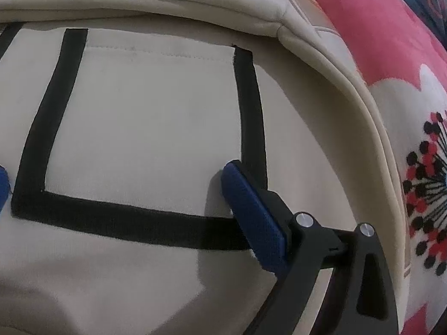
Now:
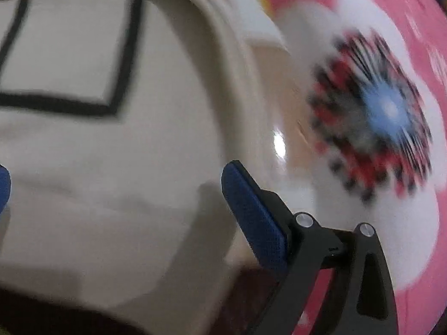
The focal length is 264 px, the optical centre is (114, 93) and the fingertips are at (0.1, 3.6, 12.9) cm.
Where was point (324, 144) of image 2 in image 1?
[413, 225]
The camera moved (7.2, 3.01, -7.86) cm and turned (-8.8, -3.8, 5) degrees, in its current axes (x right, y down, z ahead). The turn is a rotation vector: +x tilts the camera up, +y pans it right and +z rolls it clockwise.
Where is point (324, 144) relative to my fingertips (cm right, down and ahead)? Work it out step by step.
Same point in image 1: (413, 225)
Lens distortion: too large to triangulate
Estimated depth ≈ 14.6 cm
Right of the camera ≈ 15.6 cm
Down from the camera ≈ 3.8 cm
Offset = (right, down, depth) − fingertips = (15.6, 3.8, 14.6) − (0.1, 3.6, 12.9) = (15.5, 0.2, 1.7) cm
Between the fingers? no
